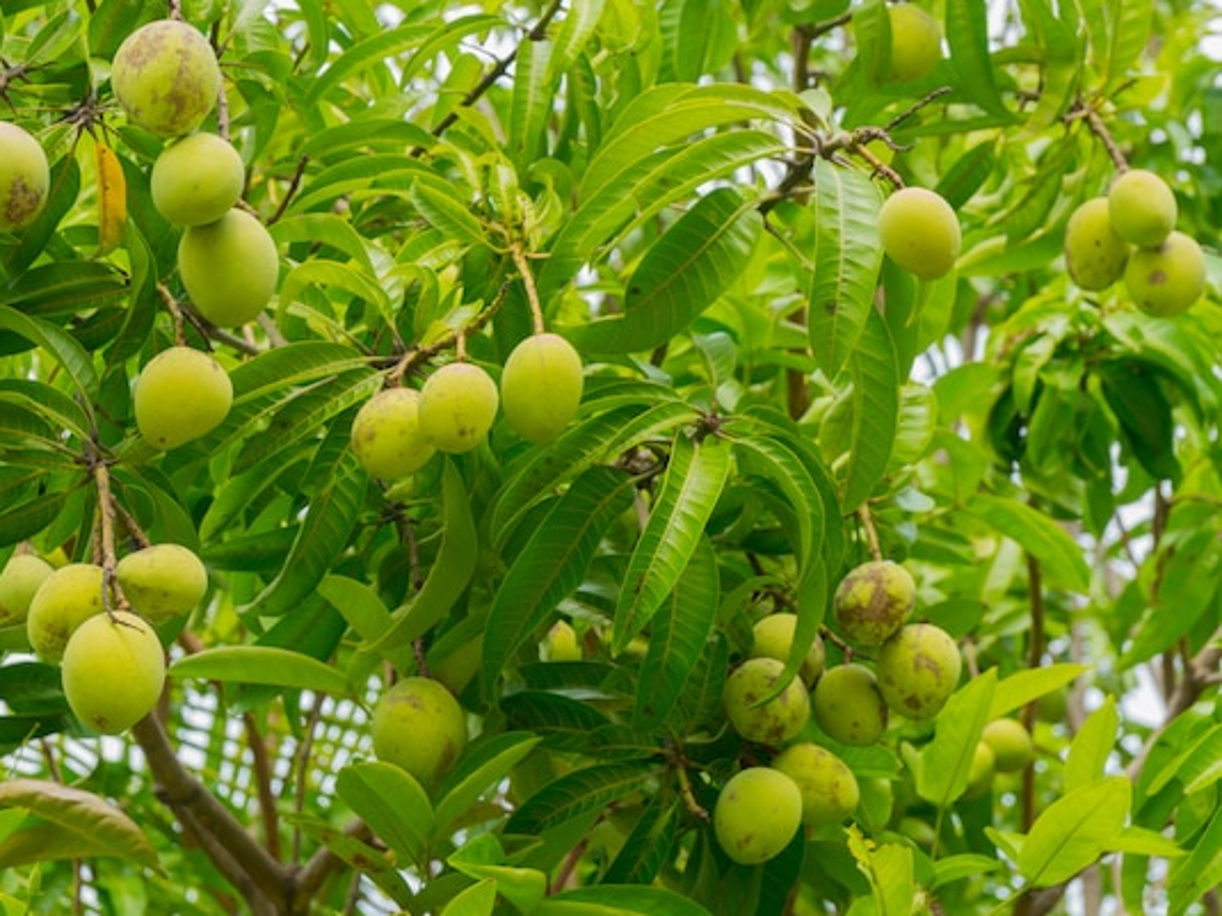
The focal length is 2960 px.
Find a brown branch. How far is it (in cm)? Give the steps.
Pixel: (213, 821)
Edges: (135, 725), (284, 908)
Apparent span = √((284 - 135)² + (908 - 725)²) = 236 px
Real span ≈ 20.2 cm
Distance from the camera = focal length × real span / apparent span = 2960 × 20.2 / 236 = 253.4 cm
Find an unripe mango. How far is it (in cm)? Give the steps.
Pixel: (113, 670)
Edges: (103, 734), (122, 611)
Apparent span = √((122 - 103)² + (734 - 611)²) = 124 px
Real span ≈ 7.6 cm
Distance from the camera = focal length × real span / apparent span = 2960 × 7.6 / 124 = 181.4 cm
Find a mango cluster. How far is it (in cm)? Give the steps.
Pixel: (830, 704)
Edges: (722, 848), (914, 588)
Apparent span = √((914 - 722)² + (848 - 588)²) = 323 px
Real span ≈ 23.4 cm
Distance from the camera = focal length × real span / apparent span = 2960 × 23.4 / 323 = 214.4 cm
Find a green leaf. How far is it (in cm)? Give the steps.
Pixel: (551, 563)
Edges: (483, 679), (615, 471)
Apparent span = √((615 - 483)² + (679 - 471)²) = 246 px
Real span ≈ 17.1 cm
Distance from the camera = focal length × real span / apparent span = 2960 × 17.1 / 246 = 205.8 cm
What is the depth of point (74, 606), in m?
1.836
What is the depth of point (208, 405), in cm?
191.1
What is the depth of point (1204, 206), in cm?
316.2
